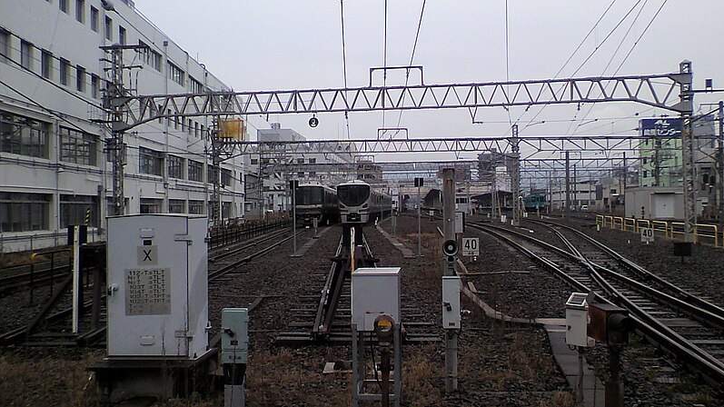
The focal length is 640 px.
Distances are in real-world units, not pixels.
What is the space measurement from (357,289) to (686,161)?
20415mm

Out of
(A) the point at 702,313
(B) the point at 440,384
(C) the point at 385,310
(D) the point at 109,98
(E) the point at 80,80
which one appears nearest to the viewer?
(C) the point at 385,310

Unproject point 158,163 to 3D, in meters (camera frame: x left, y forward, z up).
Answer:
(12.66, 39.51, 2.46)

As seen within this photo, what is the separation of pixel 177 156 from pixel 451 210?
128ft

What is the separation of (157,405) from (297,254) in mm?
17472

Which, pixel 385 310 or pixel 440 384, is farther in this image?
pixel 440 384

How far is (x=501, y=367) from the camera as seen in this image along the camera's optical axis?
7350 millimetres

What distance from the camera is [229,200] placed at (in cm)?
5613

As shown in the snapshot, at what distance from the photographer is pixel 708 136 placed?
30.7 meters

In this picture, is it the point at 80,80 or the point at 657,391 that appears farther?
the point at 80,80

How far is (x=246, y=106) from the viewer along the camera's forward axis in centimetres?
2444

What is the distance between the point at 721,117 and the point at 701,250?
926cm

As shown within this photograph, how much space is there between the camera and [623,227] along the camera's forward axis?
117 ft

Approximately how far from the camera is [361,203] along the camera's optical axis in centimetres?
4006

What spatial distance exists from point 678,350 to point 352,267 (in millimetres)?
4282

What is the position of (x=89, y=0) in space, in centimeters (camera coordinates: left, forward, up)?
(1300, 3029, 968)

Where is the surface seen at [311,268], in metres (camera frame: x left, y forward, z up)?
(1.50, 18.78, -1.92)

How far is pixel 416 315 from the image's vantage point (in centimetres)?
1055

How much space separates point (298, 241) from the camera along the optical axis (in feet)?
105

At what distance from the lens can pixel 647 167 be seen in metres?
77.4

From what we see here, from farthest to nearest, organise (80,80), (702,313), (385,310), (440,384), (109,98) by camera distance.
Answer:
(80,80) → (109,98) → (702,313) → (440,384) → (385,310)

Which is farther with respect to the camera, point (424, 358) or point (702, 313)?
point (702, 313)

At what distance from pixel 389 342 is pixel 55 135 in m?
26.0
